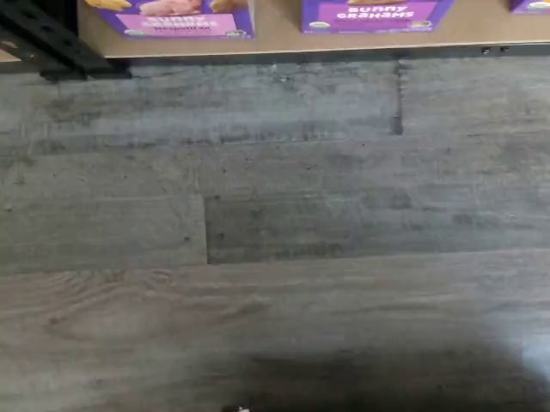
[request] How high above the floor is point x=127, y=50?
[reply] 7.3 centimeters
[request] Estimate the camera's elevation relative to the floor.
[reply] 61.9 centimeters
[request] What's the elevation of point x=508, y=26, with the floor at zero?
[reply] 6.9 centimeters
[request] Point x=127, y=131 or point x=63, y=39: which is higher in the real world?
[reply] point x=63, y=39
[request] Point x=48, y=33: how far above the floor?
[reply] 15.6 centimeters
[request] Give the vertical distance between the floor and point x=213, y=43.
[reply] 7.2 centimeters
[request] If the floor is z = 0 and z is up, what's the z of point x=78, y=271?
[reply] 0.0 centimeters
